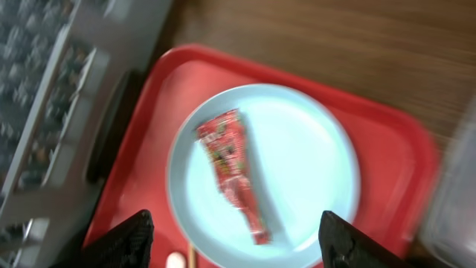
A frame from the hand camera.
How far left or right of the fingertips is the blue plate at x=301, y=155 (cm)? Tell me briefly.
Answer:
About 6 centimetres right.
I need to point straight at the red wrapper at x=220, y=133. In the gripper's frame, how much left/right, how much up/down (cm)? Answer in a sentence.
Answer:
The sideways and vertical offset from the gripper's axis to the red wrapper at x=220, y=133 is 2 centimetres left and 4 centimetres down.
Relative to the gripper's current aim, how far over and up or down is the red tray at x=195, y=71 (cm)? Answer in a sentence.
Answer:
The move is 5 centimetres left and 2 centimetres up.
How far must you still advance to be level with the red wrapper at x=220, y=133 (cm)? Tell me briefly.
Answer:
Looks like 16 centimetres.
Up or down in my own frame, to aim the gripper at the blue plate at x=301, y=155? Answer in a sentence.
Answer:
In the end effector's frame, pointing straight at the blue plate at x=301, y=155 requires the gripper to move down.
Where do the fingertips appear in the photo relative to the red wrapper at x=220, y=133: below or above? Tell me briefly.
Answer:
In the photo, the fingertips are below the red wrapper at x=220, y=133.
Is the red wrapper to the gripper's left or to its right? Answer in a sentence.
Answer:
For the red wrapper, it's left.
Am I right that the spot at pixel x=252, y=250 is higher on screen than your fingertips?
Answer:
No.
